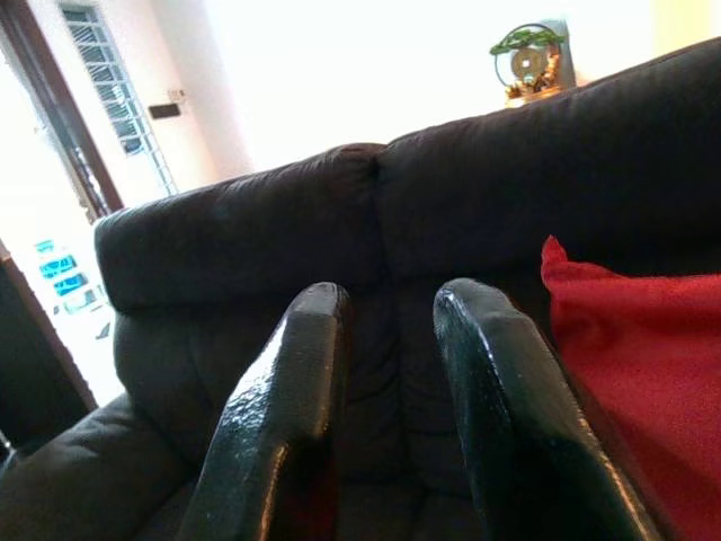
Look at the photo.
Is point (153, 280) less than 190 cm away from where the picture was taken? yes
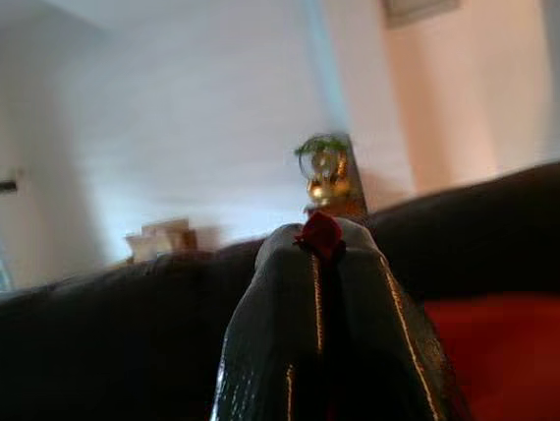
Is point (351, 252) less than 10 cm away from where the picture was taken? yes
